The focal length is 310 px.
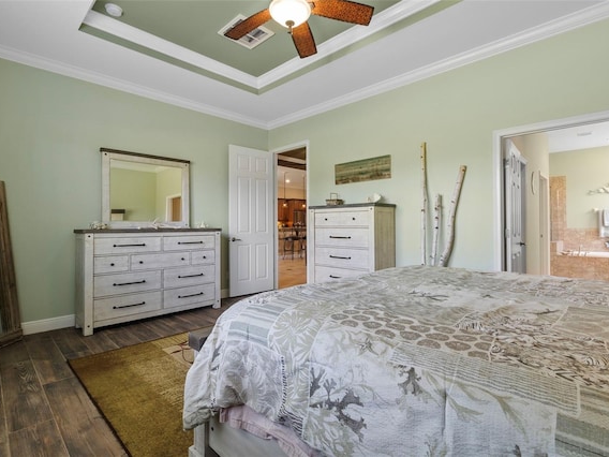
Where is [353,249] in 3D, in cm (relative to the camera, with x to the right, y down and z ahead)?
(53, 23, 336)

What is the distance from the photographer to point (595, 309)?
1044mm

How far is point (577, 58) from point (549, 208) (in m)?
4.08

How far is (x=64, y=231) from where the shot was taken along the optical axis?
3.32 meters

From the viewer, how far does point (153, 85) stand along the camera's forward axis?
3751mm

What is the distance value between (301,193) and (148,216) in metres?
10.5

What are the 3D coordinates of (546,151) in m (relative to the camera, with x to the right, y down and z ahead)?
(3.98, -1.26, 5.09)

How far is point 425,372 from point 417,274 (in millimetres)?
1189

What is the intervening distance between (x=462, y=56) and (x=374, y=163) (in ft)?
4.50

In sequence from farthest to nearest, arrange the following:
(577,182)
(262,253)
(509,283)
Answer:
(577,182), (262,253), (509,283)

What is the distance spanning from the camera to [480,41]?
111 inches

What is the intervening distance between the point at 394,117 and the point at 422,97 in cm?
38

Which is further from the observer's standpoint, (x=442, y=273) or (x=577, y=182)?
(x=577, y=182)

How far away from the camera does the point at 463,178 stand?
10.2 feet

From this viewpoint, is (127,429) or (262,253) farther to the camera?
(262,253)

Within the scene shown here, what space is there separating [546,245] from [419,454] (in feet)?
18.5

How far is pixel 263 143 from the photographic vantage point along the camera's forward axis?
5173 mm

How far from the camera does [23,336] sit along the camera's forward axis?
3009 millimetres

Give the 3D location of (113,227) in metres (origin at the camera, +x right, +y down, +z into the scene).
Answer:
(-2.18, -0.01, 3.61)

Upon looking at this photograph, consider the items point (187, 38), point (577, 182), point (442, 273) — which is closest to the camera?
point (442, 273)

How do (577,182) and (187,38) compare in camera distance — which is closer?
(187,38)

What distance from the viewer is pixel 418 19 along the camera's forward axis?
99.9 inches

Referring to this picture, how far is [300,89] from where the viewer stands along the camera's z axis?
3.87 metres
